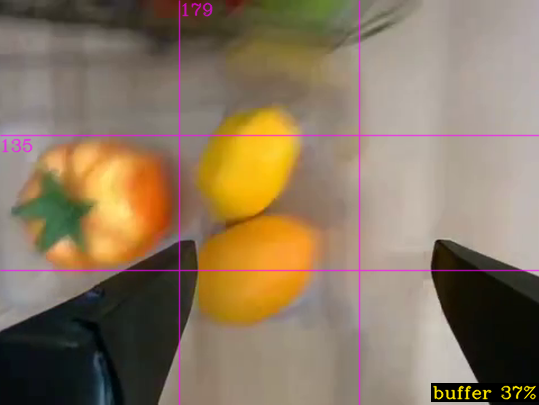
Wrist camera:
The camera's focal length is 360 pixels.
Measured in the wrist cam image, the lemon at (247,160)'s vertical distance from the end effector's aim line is 1.2 centimeters up.
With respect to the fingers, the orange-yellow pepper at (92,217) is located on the left.
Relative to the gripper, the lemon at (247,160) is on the left.
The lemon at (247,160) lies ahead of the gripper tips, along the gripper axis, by 8.0 centimeters.
